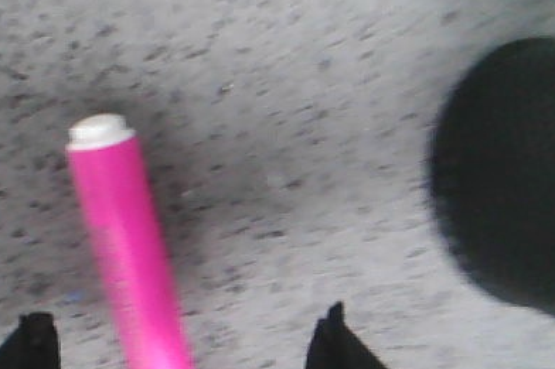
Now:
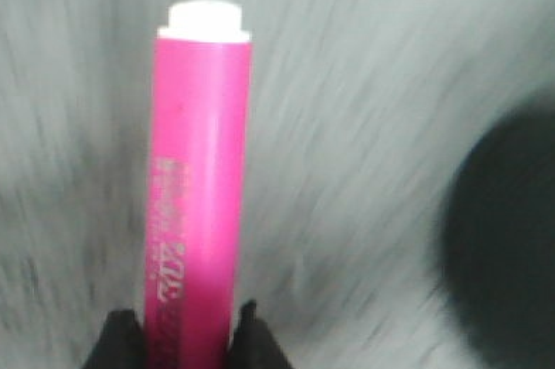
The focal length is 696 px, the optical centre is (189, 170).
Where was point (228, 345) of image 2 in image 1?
on the gripper
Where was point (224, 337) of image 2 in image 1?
on the gripper
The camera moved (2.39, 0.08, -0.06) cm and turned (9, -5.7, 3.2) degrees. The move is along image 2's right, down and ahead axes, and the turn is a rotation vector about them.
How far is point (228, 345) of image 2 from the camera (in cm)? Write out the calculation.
Same point in image 1: it moves with the camera, so can't triangulate
Estimated depth ≈ 11.0 cm
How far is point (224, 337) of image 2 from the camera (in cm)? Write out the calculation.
Same point in image 1: it moves with the camera, so can't triangulate
Estimated depth ≈ 10.7 cm
